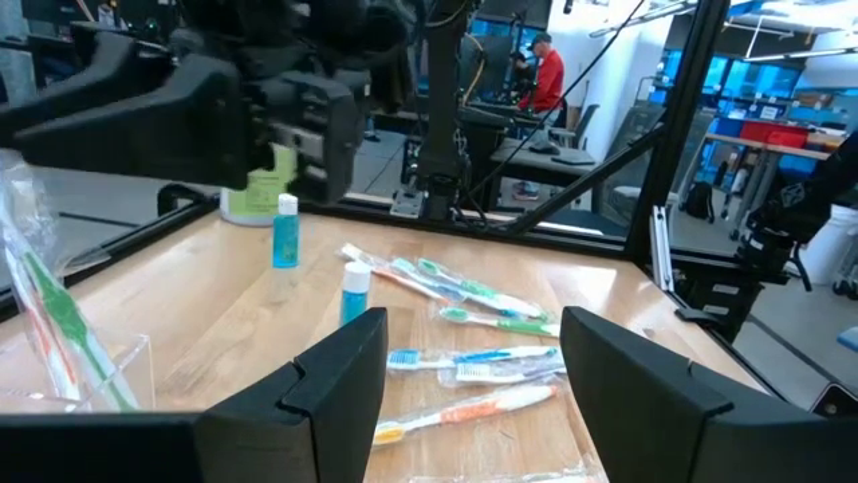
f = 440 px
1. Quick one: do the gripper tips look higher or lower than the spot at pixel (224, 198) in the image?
lower
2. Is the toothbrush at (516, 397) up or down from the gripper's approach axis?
down
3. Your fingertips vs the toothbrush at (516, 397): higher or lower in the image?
higher
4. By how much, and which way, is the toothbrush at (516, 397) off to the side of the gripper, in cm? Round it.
6 cm right
